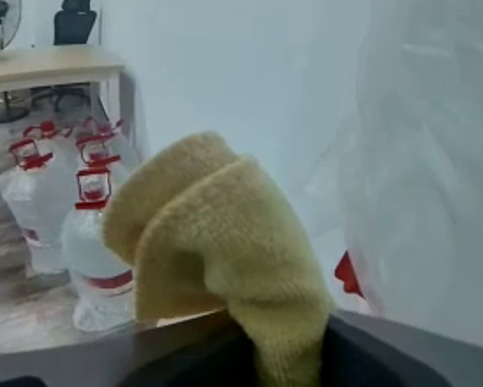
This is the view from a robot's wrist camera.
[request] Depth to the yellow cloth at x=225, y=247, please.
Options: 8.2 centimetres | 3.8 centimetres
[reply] 8.2 centimetres
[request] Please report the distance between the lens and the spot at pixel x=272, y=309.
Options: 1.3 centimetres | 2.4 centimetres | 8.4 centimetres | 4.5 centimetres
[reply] 8.4 centimetres
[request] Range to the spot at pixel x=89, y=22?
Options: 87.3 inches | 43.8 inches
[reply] 87.3 inches
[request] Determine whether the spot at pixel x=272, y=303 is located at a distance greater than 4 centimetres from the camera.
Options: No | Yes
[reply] Yes
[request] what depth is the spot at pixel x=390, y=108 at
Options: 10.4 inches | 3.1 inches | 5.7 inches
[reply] 10.4 inches
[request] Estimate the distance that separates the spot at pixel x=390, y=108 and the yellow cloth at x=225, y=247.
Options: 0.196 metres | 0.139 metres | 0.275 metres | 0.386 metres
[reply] 0.275 metres
